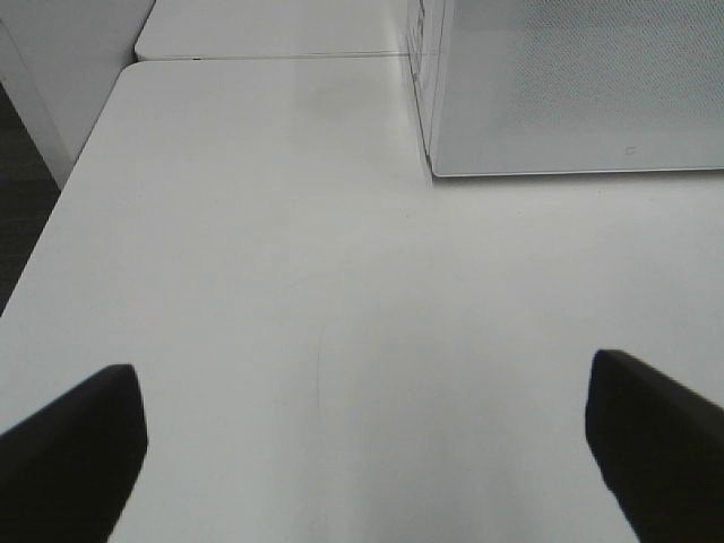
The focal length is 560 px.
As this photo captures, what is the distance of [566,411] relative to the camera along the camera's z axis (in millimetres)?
390

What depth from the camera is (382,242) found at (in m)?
0.496

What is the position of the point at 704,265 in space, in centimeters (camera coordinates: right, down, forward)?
(29.1, 1.6, 47.7)

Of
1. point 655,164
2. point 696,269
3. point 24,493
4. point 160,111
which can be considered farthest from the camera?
point 160,111

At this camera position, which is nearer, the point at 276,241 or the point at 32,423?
the point at 32,423

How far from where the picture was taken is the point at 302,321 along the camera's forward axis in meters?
0.439

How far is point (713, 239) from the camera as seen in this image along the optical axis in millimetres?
497

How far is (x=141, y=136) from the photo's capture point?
599 mm

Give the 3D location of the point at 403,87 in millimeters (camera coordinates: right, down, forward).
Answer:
(51, -189, 663)

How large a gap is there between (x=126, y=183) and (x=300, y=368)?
27.5 centimetres

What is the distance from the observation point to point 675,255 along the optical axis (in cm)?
48.5

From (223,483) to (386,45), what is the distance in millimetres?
567

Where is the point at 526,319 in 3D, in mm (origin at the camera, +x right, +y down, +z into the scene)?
(131, 57, 441)

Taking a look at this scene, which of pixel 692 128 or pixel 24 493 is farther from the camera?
pixel 692 128

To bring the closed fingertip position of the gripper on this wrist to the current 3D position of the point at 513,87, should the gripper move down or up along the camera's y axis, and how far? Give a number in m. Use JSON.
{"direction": "up", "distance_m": 0.162}

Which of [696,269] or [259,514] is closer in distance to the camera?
[259,514]

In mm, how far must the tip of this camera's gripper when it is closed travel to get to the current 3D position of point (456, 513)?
266

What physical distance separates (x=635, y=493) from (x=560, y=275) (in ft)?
1.264

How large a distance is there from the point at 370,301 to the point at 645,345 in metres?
0.210

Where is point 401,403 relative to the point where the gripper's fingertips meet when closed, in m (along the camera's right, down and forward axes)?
(0.029, 0.078, 0.272)

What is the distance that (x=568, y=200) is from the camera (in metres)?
0.531

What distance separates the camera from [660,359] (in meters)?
0.417

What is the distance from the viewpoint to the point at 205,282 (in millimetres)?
466

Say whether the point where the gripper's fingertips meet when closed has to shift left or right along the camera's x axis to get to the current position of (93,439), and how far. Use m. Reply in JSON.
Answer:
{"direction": "left", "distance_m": 0.047}

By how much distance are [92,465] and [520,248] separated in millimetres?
436

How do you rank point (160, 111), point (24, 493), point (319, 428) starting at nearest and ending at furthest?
point (24, 493), point (319, 428), point (160, 111)

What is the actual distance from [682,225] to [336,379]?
0.345 m
